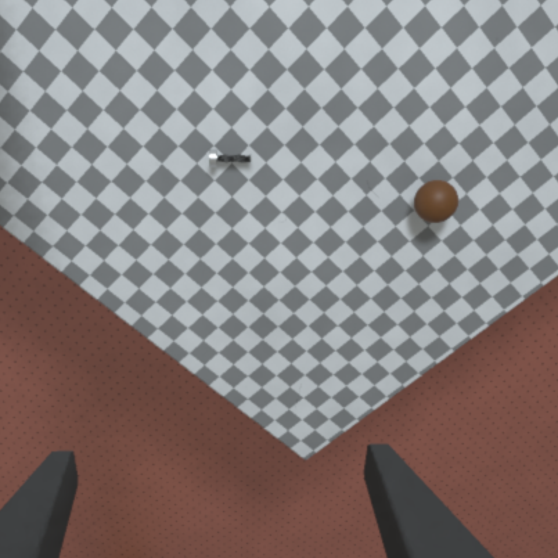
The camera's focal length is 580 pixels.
Compare the depth of the point at column 274, row 90 and the point at column 297, row 346. Which is farther? Answer in JSON.
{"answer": "point at column 297, row 346"}

I want to know how far the point at column 111, row 515 is from the bolt @ column 226, row 158. Answer in centimetres. Answer in JSON.
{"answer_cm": 124.7}

Is the gap between the camera and the ball @ column 436, row 201 smaller than 90 centimeters? Answer in JSON.
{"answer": true}

Could you estimate how far the bolt @ column 226, row 158 is from the camera (centimetres)? Answer in JSON.
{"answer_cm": 39.4}

What's the distance from my viewpoint to the point at column 279, row 353 (centimetres)? Answer in JSON.
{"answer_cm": 47.6}

When you look at this photo, can you tell me which of the two, the point at column 231, row 93 or the point at column 111, row 515, is positioned farther away from the camera that took it? Answer in JSON.
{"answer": "point at column 111, row 515"}

How far away from the viewer does the point at column 553, row 10 sit (centimetres)? Answer in JSON.
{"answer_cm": 38.1}

